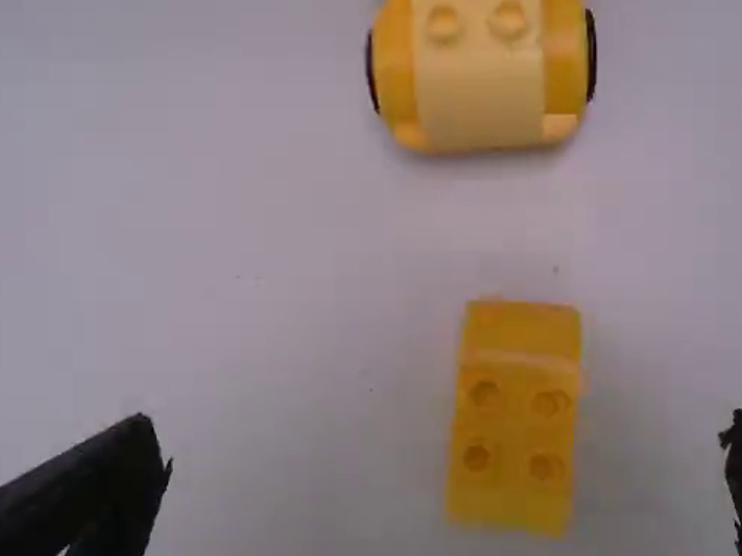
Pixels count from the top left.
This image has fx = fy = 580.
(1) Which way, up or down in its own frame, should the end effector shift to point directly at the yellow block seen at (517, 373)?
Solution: Down.
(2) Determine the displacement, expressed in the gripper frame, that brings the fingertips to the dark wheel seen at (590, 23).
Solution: 0.04 m right / 0.06 m up / 0.09 m forward.
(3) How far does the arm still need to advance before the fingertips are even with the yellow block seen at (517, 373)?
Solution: About 0.05 m.
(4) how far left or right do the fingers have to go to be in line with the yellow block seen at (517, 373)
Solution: 0.02 m right.
